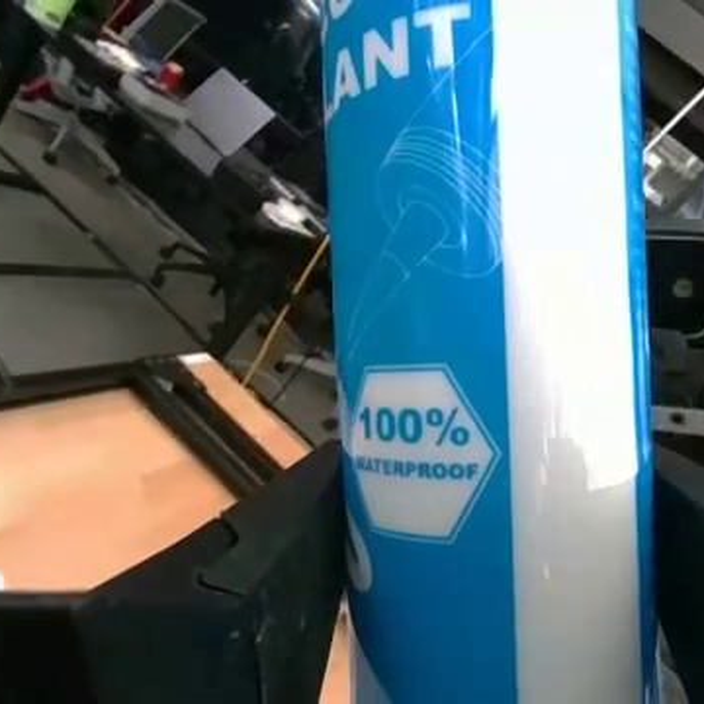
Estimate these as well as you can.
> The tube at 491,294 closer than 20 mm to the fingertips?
no
